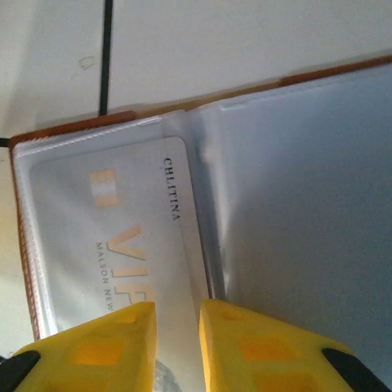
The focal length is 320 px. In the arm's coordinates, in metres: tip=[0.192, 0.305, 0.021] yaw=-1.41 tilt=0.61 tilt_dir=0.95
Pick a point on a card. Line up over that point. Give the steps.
Card: pixel (114, 237)
Where the gripper would land: (186, 311)
Error right in the picture: about -0.023 m
Error up in the picture: about 0.023 m
Picture right, in the arm's axes = (cos(yaw), sin(yaw)) = (cos(-1.41), sin(-1.41)) = (0.160, -0.987)
Picture up, in the arm's axes = (-sin(yaw), cos(yaw)) = (0.987, 0.160)
Move = error right * picture right + error up * picture up = -0.023 * (0.160, -0.987) + 0.023 * (0.987, 0.160) = (0.019, 0.026) m
Goal = tip + move = (0.192, 0.305) + (0.019, 0.026) = (0.211, 0.331) m
Length of the move = sqrt(0.019^2 + 0.026^2) = 0.032 m
Lined up before the move (within 0.02 m)? 0.032 >= 0.02, so no
